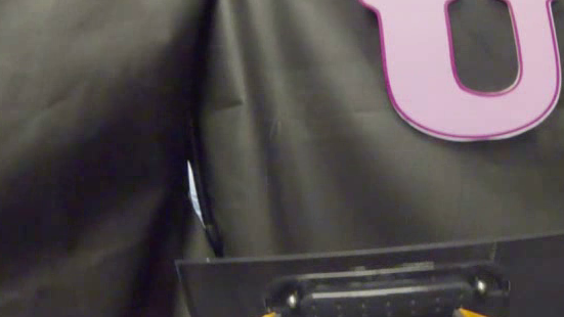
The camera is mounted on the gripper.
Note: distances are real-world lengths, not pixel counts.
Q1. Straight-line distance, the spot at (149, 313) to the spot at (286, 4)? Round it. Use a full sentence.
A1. Going straight from the spot at (149, 313) to the spot at (286, 4) covers 52 centimeters.

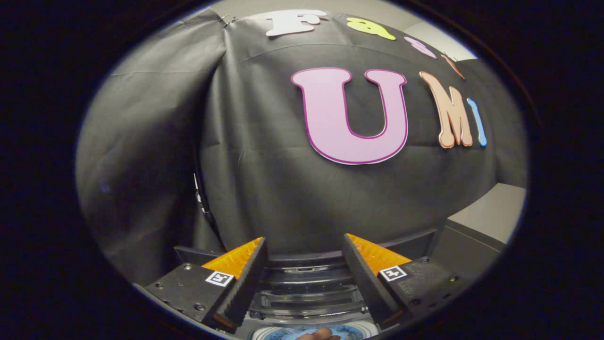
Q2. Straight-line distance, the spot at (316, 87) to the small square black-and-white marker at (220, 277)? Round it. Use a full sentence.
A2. Going straight from the spot at (316, 87) to the small square black-and-white marker at (220, 277) covers 41 centimeters.

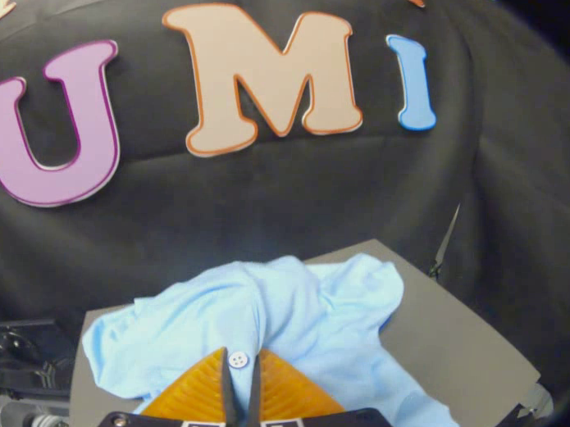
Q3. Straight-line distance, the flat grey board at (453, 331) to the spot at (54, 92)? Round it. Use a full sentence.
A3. Going straight from the flat grey board at (453, 331) to the spot at (54, 92) covers 61 centimeters.

